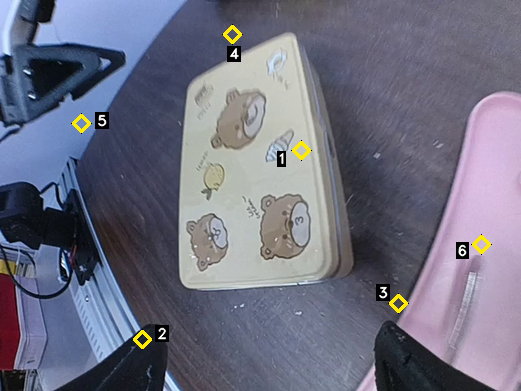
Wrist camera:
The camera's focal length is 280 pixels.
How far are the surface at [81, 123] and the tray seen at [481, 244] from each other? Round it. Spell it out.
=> Twenty-six inches
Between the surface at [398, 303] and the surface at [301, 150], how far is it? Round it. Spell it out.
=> Five inches
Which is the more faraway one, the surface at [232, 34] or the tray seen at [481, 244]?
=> The surface at [232, 34]
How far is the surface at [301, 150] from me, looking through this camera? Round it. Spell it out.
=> Six inches
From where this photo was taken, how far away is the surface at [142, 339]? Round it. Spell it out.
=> Three inches
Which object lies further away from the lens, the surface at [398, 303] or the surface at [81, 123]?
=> The surface at [81, 123]
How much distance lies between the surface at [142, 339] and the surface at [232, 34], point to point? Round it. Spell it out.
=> Fourteen inches
